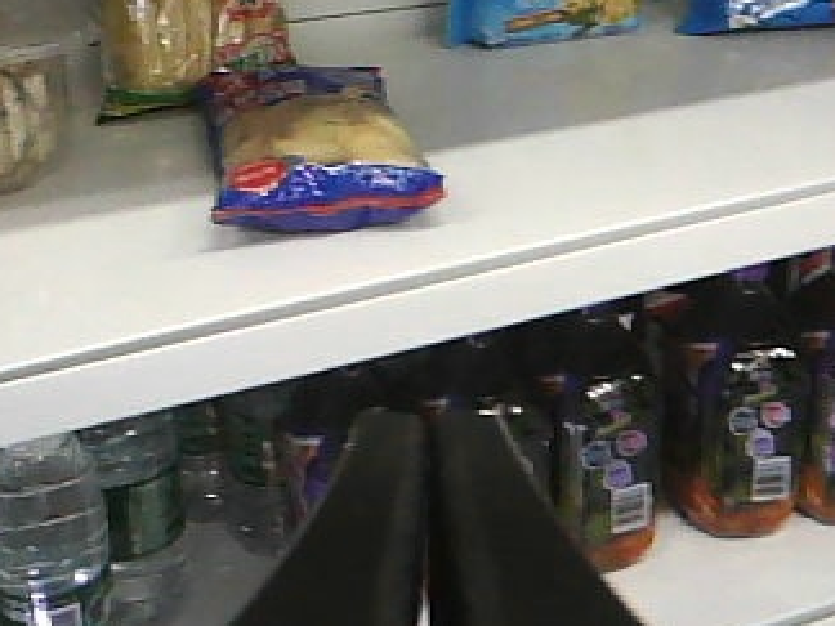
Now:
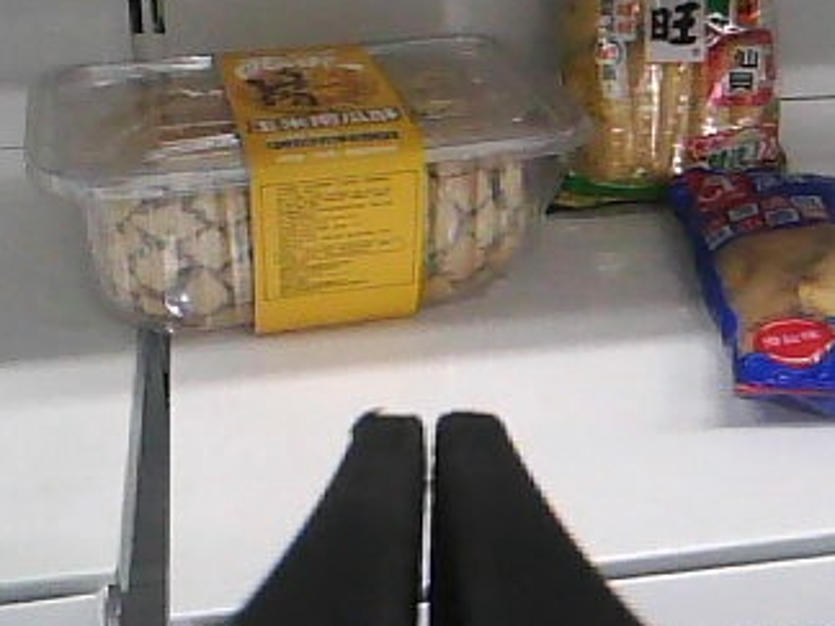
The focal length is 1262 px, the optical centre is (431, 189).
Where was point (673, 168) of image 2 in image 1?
[198, 75]
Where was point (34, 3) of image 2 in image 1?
out of view
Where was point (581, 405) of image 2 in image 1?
[101, 252]
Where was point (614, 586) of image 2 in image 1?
[109, 362]
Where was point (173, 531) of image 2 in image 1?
out of view
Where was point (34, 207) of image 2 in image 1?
out of view
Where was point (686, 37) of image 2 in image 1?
out of view
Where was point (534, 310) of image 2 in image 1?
[72, 192]
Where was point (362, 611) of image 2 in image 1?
on the gripper
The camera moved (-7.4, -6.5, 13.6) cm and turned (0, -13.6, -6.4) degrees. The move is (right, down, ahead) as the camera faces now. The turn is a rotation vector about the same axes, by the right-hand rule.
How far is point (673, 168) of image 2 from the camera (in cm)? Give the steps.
In image 1: (198, 75)
Lens distortion: small
Without the rotation = (198, 75) rotated by (0, 13.6, 6.4) degrees = (514, 68)
Shift in x = 514 − 673 = -159 px
Pixels from centre = 514 − 431 = 83 px
Depth = (focal length × move right − pixels from centre × move ahead) / shift = (1262 × (-7.4) − 83 × 13.6) / (-159) = (-9338.8 − 1128.8) / (-159) = -10467.6 / (-159) = 65.8 cm
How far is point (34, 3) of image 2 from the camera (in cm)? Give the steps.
In image 1: out of view, so can't triangulate
Estimated depth ≈ 67.5 cm
